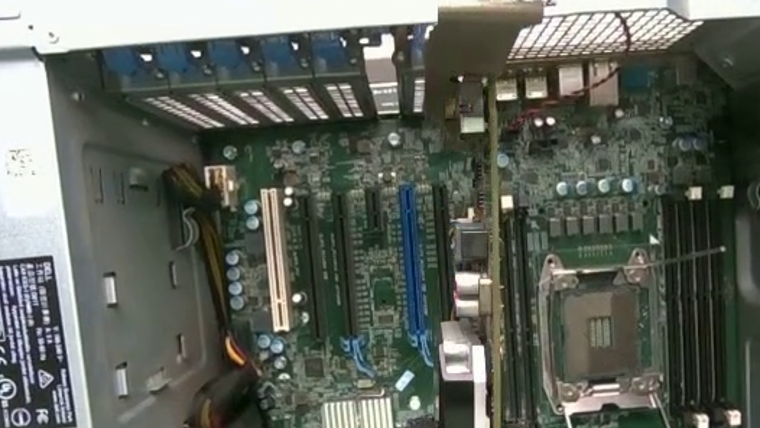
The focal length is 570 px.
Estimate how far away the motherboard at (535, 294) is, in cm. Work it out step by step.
Real size ≈ 31.6 cm
Endpoints: (234, 320), (732, 278)
Size in pixels = √((732 − 234)² + (320 − 278)²) = 500 px
Depth = focal length × real size ÷ size in pixels = 570 × 31.6 ÷ 500 = 36.0 cm
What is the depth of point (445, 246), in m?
0.352
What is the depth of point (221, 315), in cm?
34.6
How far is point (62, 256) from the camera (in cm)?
20.5
